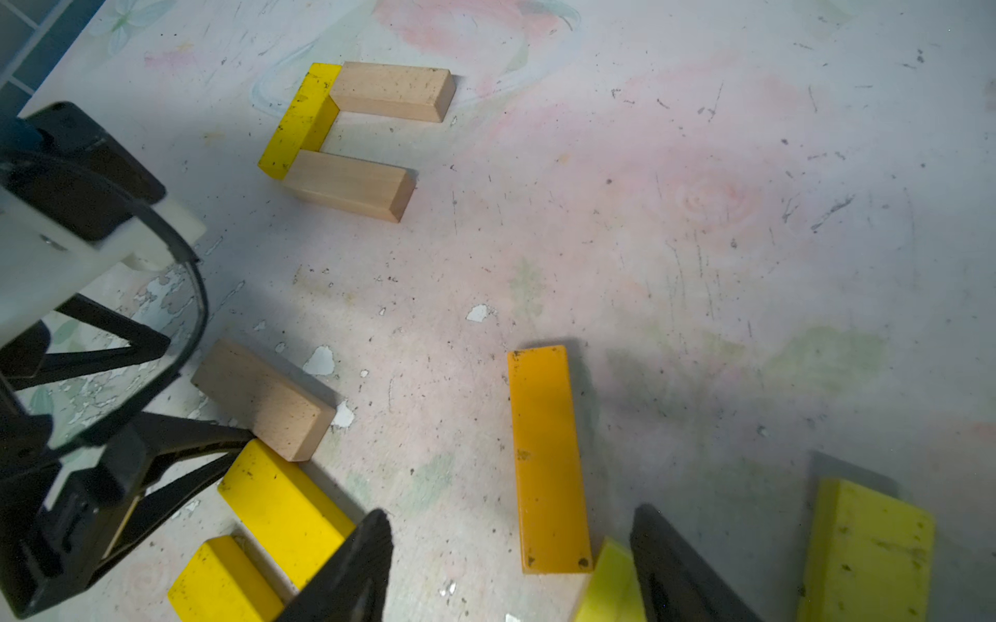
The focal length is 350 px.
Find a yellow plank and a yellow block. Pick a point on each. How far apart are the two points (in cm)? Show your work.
Yellow plank: at (295, 521), depth ≈ 17.2 cm
Yellow block: at (555, 538), depth ≈ 14.8 cm
Offset across the image ≈ 12.4 cm
Depth offset = 17.2 - 14.8 = 2.4 cm
Total distance = √(offset across the image² + depth offset²) = √(12.4² + 2.4²) = 12.6 cm
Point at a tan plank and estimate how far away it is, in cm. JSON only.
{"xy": [399, 92], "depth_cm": 24.6}
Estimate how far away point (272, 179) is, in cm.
27.0
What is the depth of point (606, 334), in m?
0.183
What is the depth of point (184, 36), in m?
0.358
